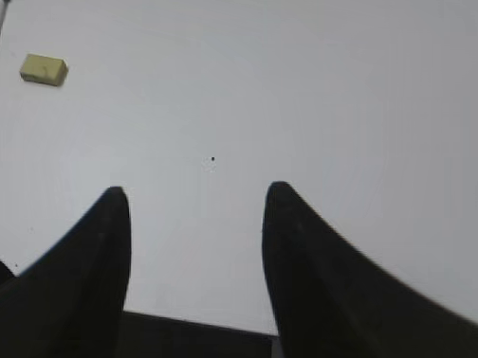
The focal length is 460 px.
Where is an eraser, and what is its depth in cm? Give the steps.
Position in the image: (45, 69)
Edge pixels: (41, 84), (46, 57)
Span in pixels = √((46 - 41)² + (84 - 57)²) = 27 px
Physical span ≈ 2.3 cm
Depth = focal length · physical span / span in pixels = 460 · 2.3 / 27 = 39.2 cm
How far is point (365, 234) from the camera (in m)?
0.327
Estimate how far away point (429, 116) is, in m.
0.374
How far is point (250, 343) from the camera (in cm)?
29.6
